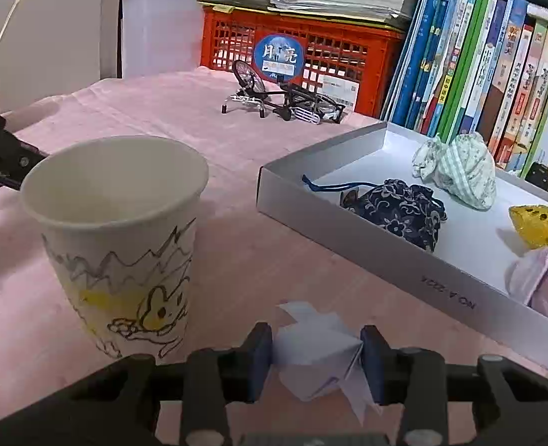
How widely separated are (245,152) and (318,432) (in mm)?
279

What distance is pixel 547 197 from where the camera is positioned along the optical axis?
0.320m

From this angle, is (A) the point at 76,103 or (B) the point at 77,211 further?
(A) the point at 76,103

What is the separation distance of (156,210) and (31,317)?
12.9 cm

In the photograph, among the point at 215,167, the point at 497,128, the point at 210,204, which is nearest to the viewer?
the point at 210,204

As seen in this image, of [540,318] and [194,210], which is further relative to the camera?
[540,318]

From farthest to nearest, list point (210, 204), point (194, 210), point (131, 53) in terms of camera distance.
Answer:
point (131, 53), point (210, 204), point (194, 210)

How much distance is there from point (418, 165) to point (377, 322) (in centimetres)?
21.3

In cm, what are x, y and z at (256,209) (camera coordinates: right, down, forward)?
(-1.3, -1.0, 28.4)

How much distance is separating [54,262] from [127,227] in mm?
41

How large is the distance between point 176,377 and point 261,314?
116 millimetres

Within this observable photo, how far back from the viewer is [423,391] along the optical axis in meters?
0.068

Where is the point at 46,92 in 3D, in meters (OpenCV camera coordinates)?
(-0.354, -0.202, 0.475)

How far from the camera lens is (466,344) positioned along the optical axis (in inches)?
7.40

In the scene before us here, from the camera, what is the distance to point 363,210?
0.254 metres

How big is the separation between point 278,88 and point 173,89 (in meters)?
0.168

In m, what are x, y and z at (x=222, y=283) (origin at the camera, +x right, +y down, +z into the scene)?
(-0.031, 0.035, 0.217)

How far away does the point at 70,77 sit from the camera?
49.6 centimetres

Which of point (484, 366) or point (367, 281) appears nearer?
point (484, 366)

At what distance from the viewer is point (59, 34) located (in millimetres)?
445

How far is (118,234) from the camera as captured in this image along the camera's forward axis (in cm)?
11.1

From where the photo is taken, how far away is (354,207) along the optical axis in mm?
257

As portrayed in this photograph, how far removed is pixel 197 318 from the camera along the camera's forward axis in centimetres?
19.3
